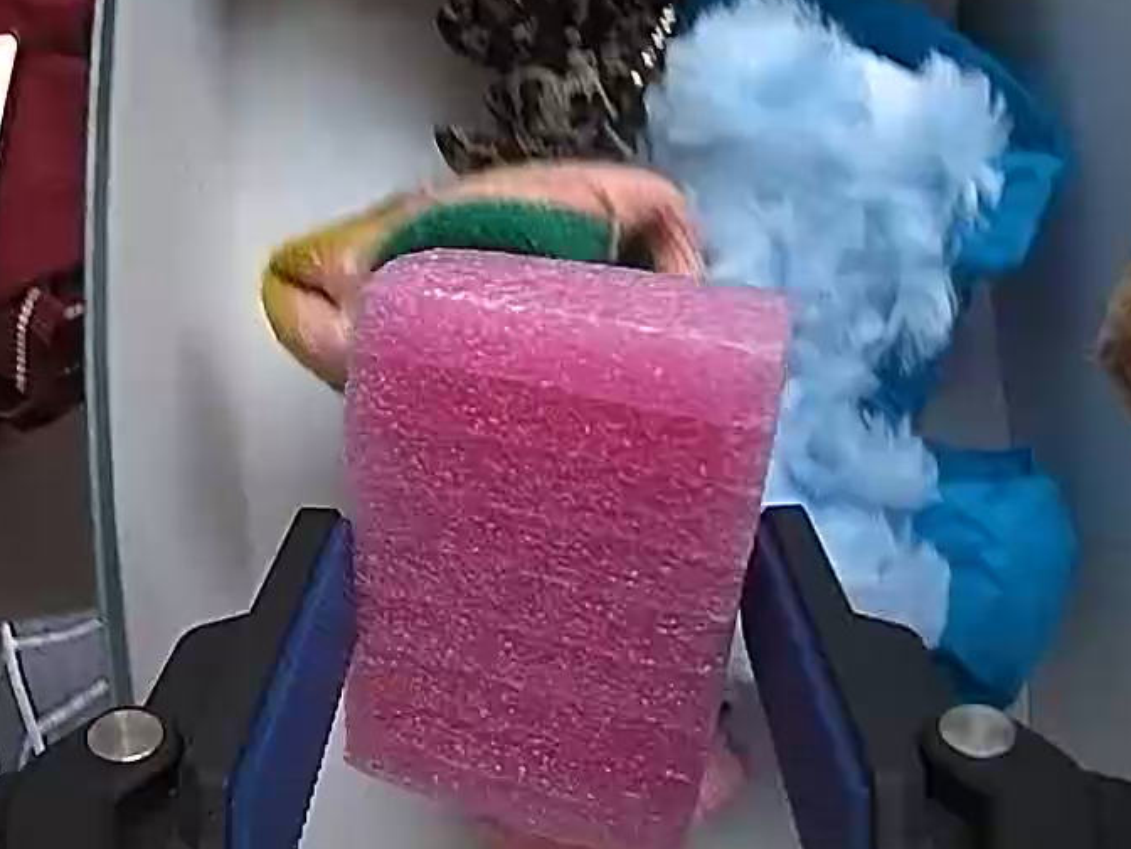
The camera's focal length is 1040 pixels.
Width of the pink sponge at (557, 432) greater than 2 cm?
yes
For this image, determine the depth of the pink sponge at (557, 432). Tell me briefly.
About 10.4 cm.
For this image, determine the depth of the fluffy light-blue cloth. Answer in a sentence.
The fluffy light-blue cloth sits about 18.5 cm away.
